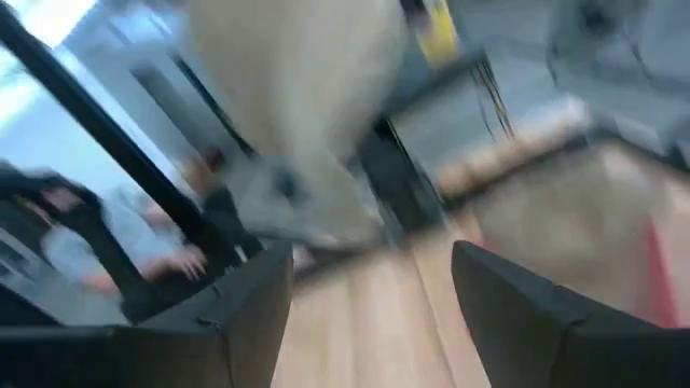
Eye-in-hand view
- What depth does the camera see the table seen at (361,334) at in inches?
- 22.1 inches
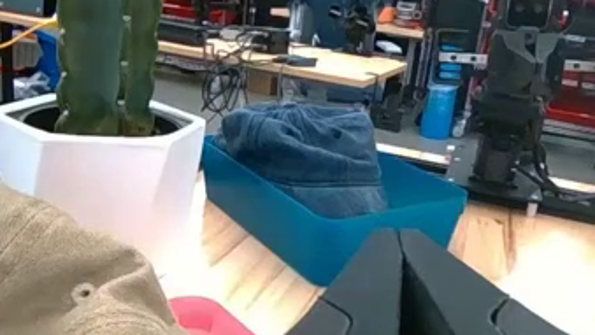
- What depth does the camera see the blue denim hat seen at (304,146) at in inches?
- 22.3 inches
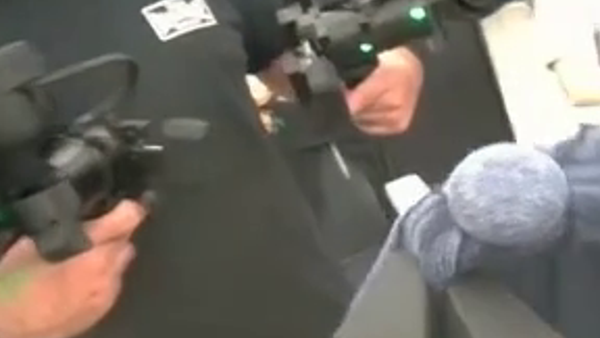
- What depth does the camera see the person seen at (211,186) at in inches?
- 28.7 inches
